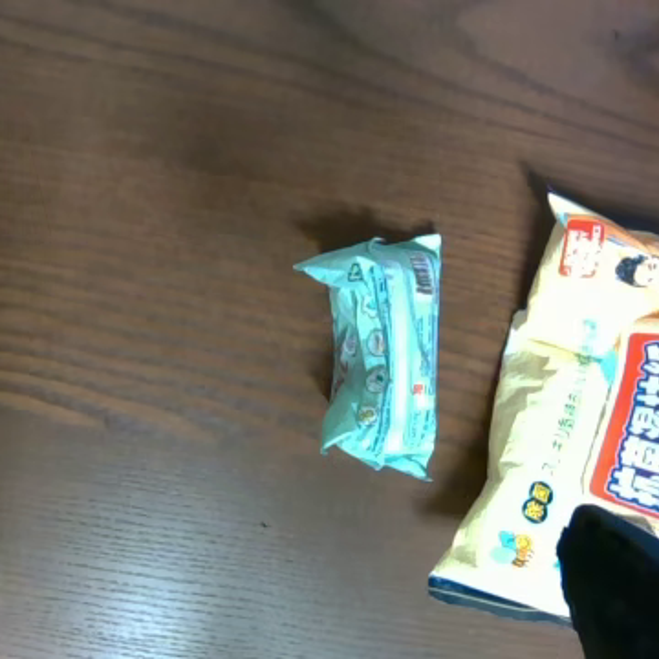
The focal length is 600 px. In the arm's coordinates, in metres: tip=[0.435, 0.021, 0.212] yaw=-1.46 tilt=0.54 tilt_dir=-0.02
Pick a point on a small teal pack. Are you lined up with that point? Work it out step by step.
Small teal pack: at (379, 275)
Where the gripper would land: (233, 428)
Gap right in the image ≈ 0.067 m
Gap up in the image ≈ 0.075 m
Image right, in the arm's axes = (cos(yaw), sin(yaw)) = (cos(-1.46), sin(-1.46)) = (0.111, -0.994)
Image up, in the arm's axes = (-sin(yaw), cos(yaw)) = (0.994, 0.111)
Move = gap right × image right + gap up × image up = 0.067 × (0.111, -0.994) + 0.075 × (0.994, 0.111) = (0.082, -0.058) m
Goal = tip + move = (0.435, 0.021) + (0.082, -0.058) = (0.517, -0.037) m
Distance to move = √(0.082² + (-0.058)²) = 0.100 m
Lined up (within 0.02 m)? 0.100 ≥ 0.02, so no
